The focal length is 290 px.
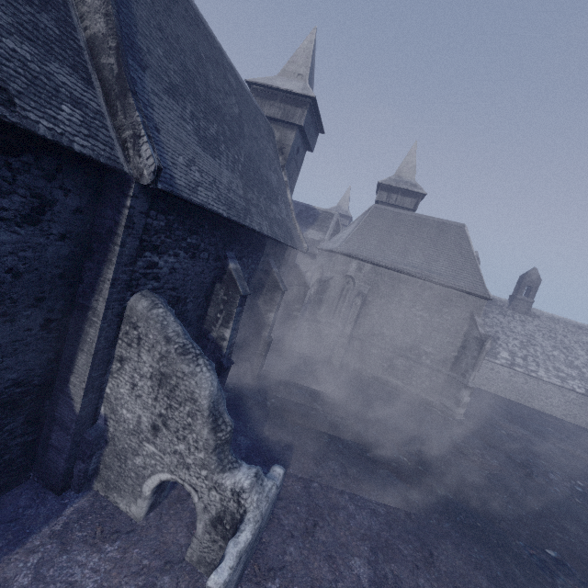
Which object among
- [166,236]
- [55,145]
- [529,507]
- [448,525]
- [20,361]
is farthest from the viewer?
[529,507]

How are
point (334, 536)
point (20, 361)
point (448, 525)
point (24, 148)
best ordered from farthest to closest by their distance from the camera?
1. point (448, 525)
2. point (334, 536)
3. point (20, 361)
4. point (24, 148)

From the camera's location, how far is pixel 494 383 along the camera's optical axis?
27828 millimetres

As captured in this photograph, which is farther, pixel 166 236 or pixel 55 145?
pixel 166 236

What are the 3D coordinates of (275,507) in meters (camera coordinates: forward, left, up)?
(7.84, 0.50, -5.70)

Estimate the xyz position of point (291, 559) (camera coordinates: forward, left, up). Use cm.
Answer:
(664, 5, -601)

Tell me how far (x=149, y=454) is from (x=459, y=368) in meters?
17.6

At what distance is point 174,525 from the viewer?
21.5 feet

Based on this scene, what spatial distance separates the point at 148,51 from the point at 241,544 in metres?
10.1

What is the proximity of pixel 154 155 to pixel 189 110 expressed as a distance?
360cm

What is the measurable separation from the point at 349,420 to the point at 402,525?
528 centimetres

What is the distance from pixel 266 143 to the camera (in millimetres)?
15562

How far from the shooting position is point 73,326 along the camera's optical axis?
238 inches

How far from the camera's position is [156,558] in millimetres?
5832

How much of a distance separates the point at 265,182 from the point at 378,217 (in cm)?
1191

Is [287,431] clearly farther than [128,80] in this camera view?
Yes

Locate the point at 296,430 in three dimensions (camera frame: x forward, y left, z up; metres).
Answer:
(11.62, -0.09, -5.39)

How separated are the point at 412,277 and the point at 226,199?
1468 centimetres

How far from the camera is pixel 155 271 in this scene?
22.5 ft

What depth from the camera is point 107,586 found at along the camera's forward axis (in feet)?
17.0

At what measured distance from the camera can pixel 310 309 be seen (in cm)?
2108

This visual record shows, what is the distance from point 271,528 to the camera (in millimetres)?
7223

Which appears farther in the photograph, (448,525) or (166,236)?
(448,525)
